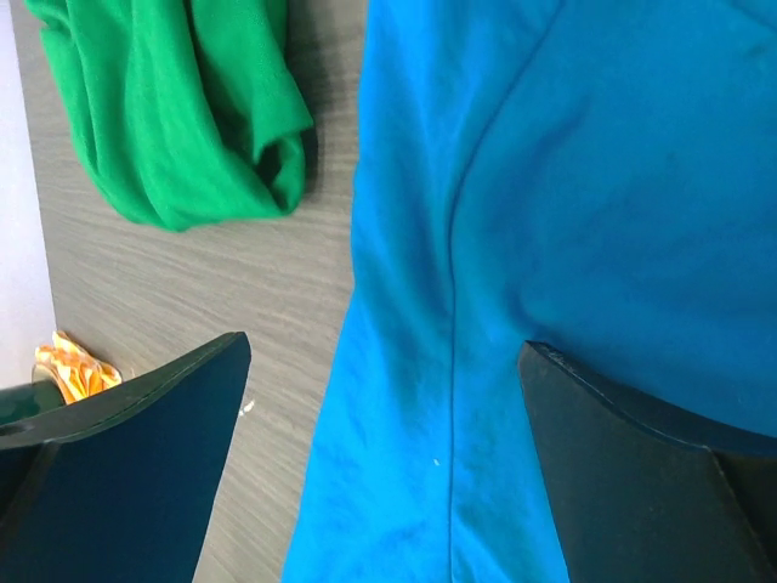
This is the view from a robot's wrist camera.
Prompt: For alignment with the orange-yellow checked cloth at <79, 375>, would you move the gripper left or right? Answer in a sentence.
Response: To bring the tool in line with the orange-yellow checked cloth at <79, 375>, nudge it left.

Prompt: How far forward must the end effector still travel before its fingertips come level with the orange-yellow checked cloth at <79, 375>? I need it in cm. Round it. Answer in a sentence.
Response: The axial distance from the jaws to the orange-yellow checked cloth at <79, 375> is 14 centimetres.

